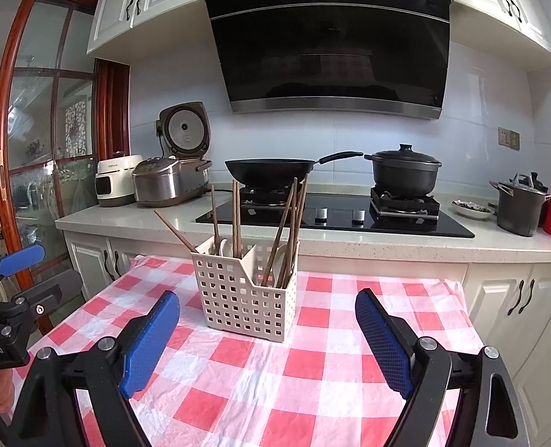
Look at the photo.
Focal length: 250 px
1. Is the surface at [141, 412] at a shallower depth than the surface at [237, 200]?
Yep
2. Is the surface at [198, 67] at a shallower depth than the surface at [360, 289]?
Nope
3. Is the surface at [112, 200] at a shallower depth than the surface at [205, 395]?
Nope
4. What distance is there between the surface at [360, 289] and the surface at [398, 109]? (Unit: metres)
0.776
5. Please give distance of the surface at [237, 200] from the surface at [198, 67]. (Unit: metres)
1.054
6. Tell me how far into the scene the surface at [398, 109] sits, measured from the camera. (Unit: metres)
0.851
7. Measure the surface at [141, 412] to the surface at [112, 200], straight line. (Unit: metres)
0.996
